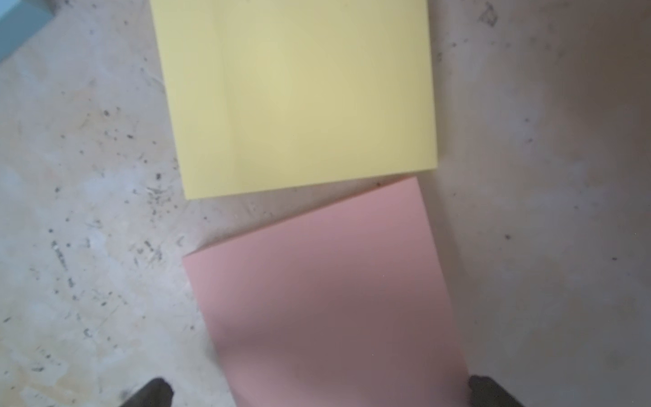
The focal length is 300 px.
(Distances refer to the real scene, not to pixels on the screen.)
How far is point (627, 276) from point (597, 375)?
3.2cm

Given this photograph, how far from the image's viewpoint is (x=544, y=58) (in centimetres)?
8.8

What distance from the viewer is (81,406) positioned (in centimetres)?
11.5

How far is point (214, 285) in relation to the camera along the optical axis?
94 mm

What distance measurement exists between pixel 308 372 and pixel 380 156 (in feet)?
0.22

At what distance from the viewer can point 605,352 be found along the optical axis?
98 millimetres

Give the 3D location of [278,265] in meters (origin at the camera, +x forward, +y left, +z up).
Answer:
(0.092, 0.014, -0.018)

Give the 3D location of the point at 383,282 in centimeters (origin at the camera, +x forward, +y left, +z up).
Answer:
(9.0, -1.7, -2.2)

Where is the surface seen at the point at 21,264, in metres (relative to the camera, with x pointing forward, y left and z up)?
(0.109, 0.111, -0.021)

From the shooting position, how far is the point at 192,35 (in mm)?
84

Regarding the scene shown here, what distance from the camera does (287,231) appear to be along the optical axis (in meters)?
0.09

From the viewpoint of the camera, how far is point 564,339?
98mm

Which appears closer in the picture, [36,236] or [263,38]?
[263,38]

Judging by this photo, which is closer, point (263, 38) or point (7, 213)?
point (263, 38)

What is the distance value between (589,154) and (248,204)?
10.5cm

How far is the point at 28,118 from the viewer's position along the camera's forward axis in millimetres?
101

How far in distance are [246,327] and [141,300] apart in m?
0.04

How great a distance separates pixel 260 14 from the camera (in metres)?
0.08

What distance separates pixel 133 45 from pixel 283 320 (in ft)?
0.31

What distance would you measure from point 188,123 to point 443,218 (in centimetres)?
8.1
